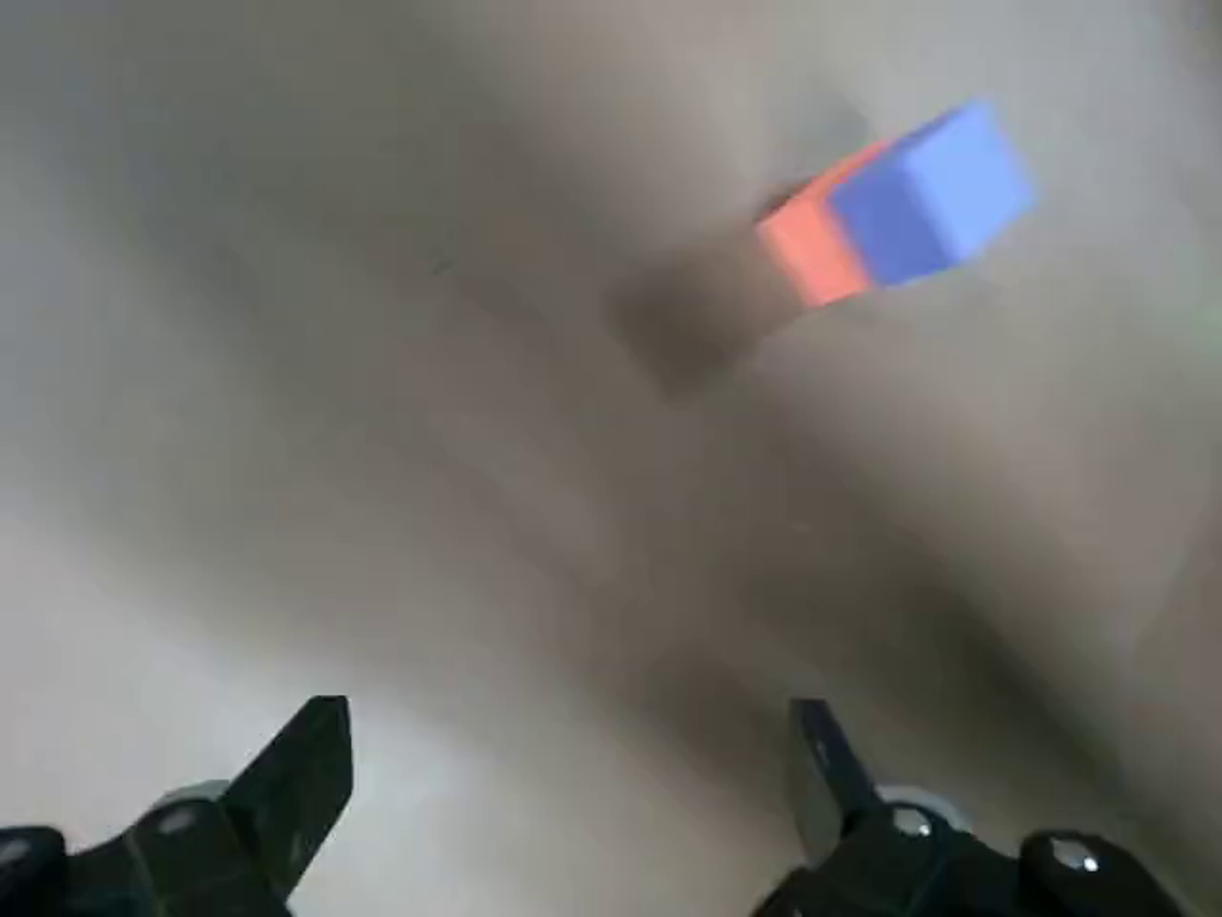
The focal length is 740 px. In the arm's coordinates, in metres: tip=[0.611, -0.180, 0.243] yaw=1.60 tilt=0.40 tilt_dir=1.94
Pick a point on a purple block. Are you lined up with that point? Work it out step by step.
Purple block: pixel (930, 201)
Where the gripper would land: (432, 569)
Offset right in the image ≈ 0.216 m
Offset up in the image ≈ 0.178 m
Image right, in the arm's axes = (cos(yaw), sin(yaw)) = (cos(1.60), sin(1.60)) = (-0.029, 1.000)
Image up, in the arm's axes = (-sin(yaw), cos(yaw)) = (-1.000, -0.029)
Move = offset right × image right + offset up × image up = 0.216 × (-0.029, 1.000) + 0.178 × (-1.000, -0.029) = (-0.184, 0.211) m
Goal = tip + move = (0.611, -0.180) + (-0.184, 0.211) = (0.427, 0.031) m
Distance to move = √((-0.184)² + 0.211²) = 0.280 m
Lined up (within 0.02 m)? 0.280 ≥ 0.02, so no
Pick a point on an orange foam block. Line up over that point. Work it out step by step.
Orange foam block: pixel (804, 237)
Where the gripper would land: (432, 569)
Offset right in the image ≈ 0.209 m
Offset up in the image ≈ 0.186 m
Image right, in the arm's axes = (cos(yaw), sin(yaw)) = (cos(1.60), sin(1.60)) = (-0.029, 1.000)
Image up, in the arm's axes = (-sin(yaw), cos(yaw)) = (-1.000, -0.029)
Move = offset right × image right + offset up × image up = 0.209 × (-0.029, 1.000) + 0.186 × (-1.000, -0.029) = (-0.192, 0.204) m
Goal = tip + move = (0.611, -0.180) + (-0.192, 0.204) = (0.419, 0.024) m
Distance to move = √((-0.192)² + 0.204²) = 0.280 m
Lined up before moving (within 0.02 m)? 0.280 ≥ 0.02, so no
